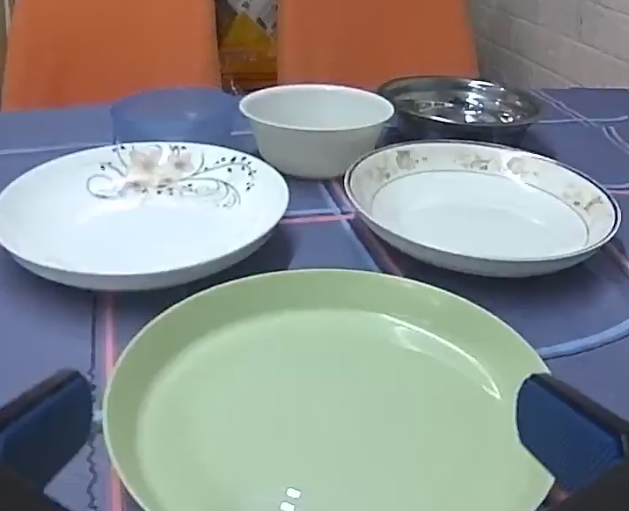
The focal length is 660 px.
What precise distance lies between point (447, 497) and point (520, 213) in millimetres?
253

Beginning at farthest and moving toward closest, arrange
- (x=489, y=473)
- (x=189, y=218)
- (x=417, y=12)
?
(x=417, y=12) > (x=189, y=218) > (x=489, y=473)

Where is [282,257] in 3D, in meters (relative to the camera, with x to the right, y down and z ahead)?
(-0.018, 0.001, 0.382)

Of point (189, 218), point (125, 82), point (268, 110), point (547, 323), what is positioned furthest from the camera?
point (125, 82)

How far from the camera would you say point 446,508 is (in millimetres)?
226

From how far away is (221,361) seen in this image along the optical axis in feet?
0.968

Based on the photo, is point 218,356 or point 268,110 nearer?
point 218,356

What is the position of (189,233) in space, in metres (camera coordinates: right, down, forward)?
(-0.077, -0.013, 0.401)

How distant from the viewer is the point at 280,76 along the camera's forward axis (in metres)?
1.079

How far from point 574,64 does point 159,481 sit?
1.069m

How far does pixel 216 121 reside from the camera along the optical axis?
0.478 metres

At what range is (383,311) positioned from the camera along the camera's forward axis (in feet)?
1.060

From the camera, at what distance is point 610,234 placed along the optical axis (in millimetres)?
352

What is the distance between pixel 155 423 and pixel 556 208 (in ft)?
1.004

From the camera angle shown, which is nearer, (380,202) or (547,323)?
(547,323)

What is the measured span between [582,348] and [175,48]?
859mm

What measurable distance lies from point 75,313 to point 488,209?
10.86 inches

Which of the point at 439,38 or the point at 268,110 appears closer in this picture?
the point at 268,110

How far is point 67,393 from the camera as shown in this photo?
0.395ft

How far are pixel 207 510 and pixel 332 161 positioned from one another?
0.967 feet

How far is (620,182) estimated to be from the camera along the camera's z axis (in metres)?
0.499

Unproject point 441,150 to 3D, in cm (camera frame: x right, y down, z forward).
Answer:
(9.4, -7.7, 47.3)

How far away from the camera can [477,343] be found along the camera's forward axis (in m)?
0.297
